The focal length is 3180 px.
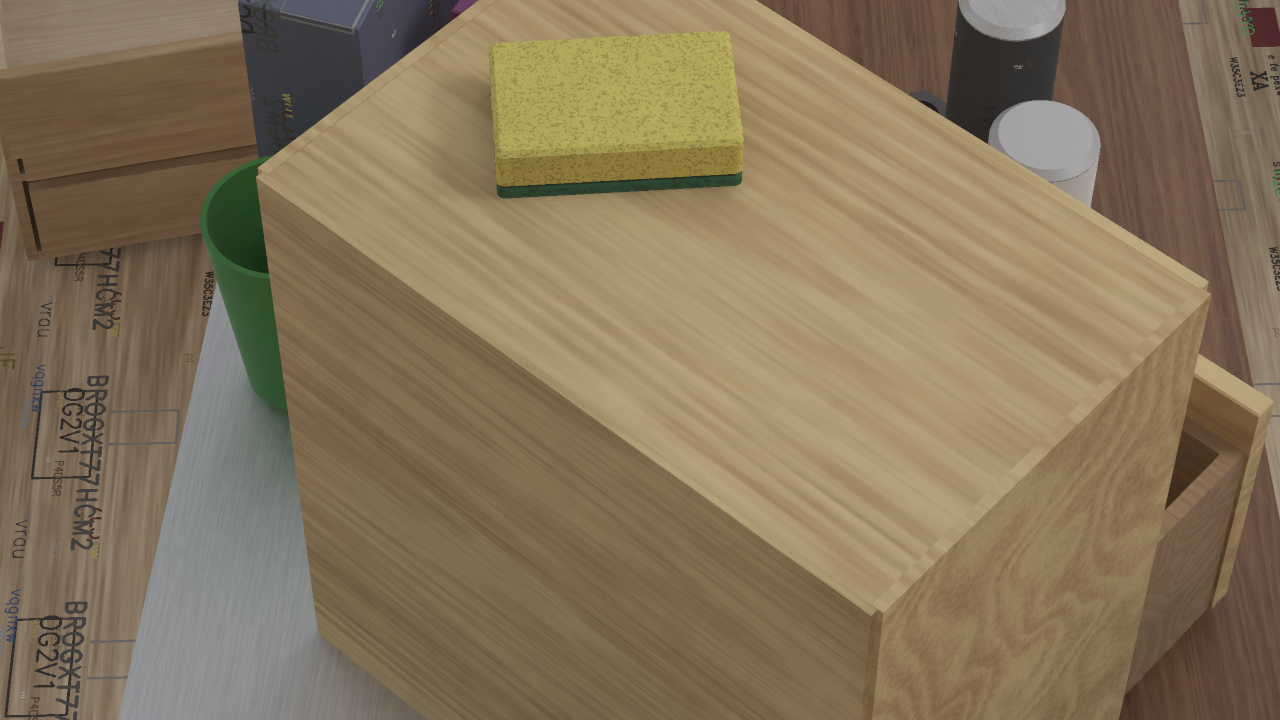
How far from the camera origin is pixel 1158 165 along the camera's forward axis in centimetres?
168.3

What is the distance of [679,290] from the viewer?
1211 millimetres

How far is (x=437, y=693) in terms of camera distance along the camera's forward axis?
1.436 m

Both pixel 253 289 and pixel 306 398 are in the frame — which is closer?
pixel 306 398

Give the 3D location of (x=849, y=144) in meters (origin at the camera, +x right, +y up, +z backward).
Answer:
(0.083, 0.085, -1.259)

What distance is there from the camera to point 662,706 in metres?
1.280

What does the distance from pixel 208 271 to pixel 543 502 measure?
5.025 feet

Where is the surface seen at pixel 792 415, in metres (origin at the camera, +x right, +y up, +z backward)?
(0.056, -0.020, -1.173)

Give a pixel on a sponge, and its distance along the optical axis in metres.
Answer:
(615,114), 1.233 metres

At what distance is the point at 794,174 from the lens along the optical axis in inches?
49.17

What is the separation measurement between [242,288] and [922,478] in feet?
1.486

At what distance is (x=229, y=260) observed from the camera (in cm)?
148.8

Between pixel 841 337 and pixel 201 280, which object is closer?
pixel 841 337

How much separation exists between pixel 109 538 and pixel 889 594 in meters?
1.523

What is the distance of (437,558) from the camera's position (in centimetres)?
134.6

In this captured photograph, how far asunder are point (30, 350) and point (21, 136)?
34.0 centimetres

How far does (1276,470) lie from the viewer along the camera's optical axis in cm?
260.0
